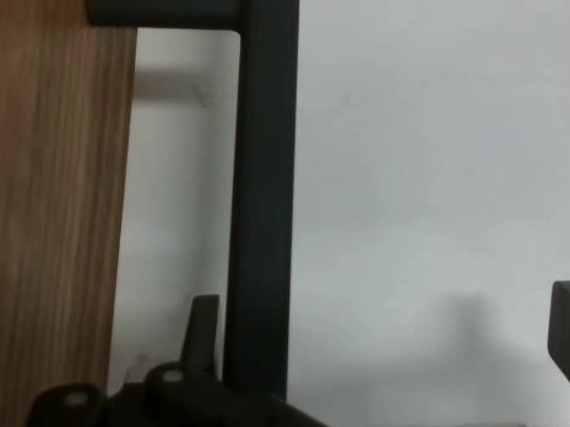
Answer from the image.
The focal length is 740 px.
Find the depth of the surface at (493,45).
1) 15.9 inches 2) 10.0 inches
2) 10.0 inches
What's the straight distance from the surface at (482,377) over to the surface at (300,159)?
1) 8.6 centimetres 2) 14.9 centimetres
1) 8.6 centimetres
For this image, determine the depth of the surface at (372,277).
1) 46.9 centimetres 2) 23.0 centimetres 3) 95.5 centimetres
2) 23.0 centimetres
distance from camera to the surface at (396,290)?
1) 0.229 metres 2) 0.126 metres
1) 0.229 metres
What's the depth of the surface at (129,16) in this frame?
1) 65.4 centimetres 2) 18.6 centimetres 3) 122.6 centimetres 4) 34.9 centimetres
2) 18.6 centimetres
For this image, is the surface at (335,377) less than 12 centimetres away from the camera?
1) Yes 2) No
2) No
